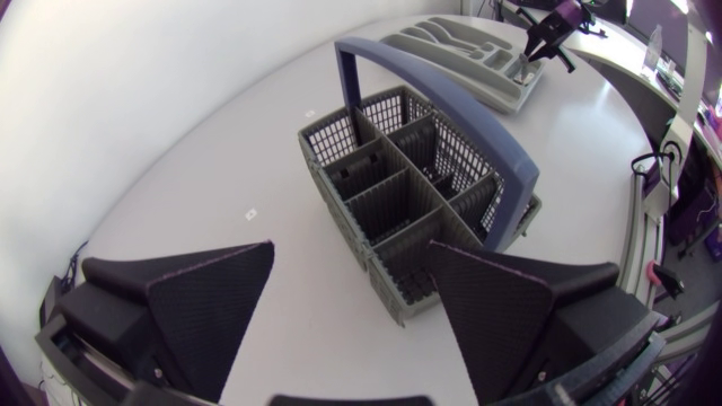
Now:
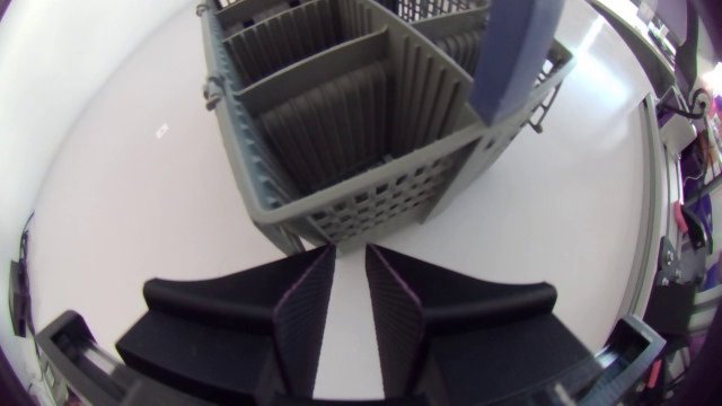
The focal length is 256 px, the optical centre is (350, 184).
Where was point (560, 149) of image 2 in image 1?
[544, 239]
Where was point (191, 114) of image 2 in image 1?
[276, 203]
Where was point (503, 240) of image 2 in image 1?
hidden
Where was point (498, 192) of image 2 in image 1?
hidden
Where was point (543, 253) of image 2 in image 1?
hidden
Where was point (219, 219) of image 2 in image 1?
[310, 288]
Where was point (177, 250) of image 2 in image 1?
[274, 307]
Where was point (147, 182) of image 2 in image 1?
hidden
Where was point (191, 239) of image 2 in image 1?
[286, 300]
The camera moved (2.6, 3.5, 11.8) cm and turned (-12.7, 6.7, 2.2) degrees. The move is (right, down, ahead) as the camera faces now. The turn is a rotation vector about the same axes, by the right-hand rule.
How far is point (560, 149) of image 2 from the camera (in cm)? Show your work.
Match in image 1: (544, 239)
Lens distortion: too large to triangulate
Estimated depth ≈ 18.1 cm
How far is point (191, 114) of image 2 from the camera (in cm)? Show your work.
Match in image 1: (276, 203)
Lens distortion: too large to triangulate
Estimated depth ≈ 23.9 cm
